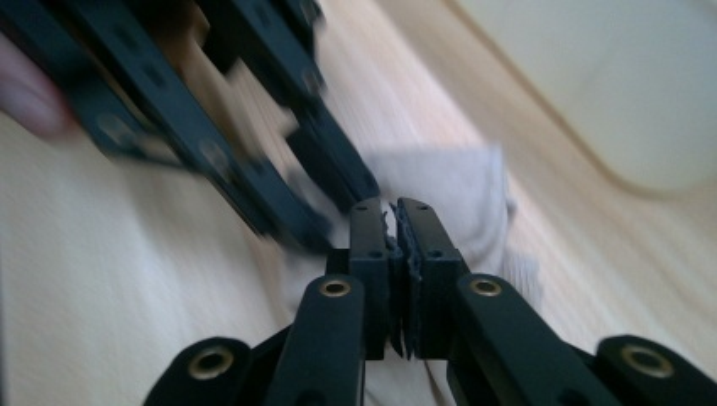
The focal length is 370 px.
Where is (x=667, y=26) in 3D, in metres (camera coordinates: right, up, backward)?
(0.104, 0.059, -0.123)

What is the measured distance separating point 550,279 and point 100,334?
0.543 ft

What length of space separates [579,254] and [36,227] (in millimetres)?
215

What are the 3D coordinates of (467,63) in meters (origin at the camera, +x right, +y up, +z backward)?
(0.060, 0.076, -0.199)

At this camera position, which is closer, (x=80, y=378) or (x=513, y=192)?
(x=80, y=378)

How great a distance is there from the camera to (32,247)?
13.6 centimetres

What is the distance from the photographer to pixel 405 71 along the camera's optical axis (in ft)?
0.63

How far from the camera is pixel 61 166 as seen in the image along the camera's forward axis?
0.15 metres

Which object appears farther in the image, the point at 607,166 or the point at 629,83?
the point at 607,166

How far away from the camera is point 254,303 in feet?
0.43

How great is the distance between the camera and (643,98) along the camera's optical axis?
0.459ft

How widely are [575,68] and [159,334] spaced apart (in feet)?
0.65

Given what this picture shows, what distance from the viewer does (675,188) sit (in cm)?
15.7

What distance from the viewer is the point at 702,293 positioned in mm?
146

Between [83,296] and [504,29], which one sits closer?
[83,296]

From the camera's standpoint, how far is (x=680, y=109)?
0.13 m

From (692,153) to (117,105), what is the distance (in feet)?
0.62
